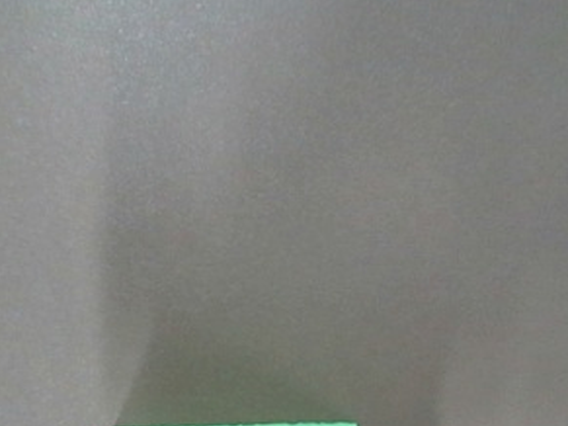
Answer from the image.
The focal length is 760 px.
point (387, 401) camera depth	184 millimetres
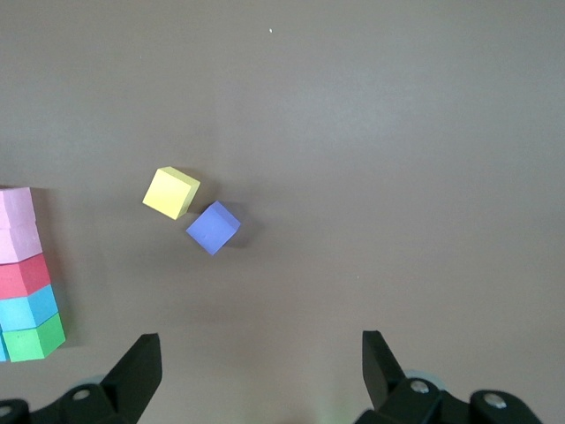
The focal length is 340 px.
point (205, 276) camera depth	637 millimetres
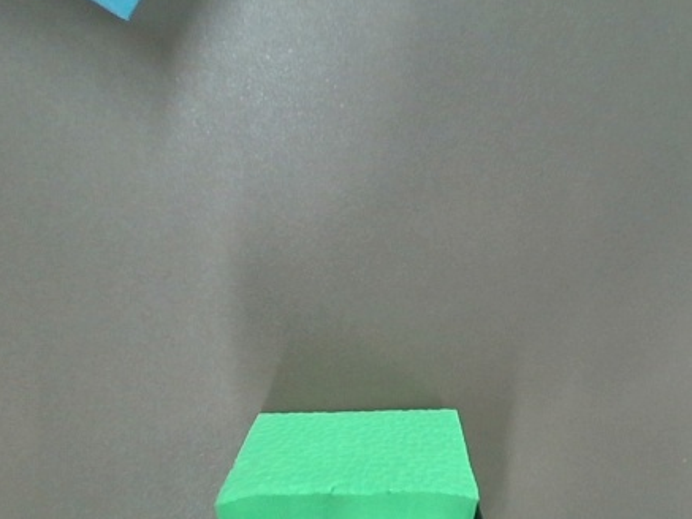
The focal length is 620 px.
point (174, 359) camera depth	189 millimetres
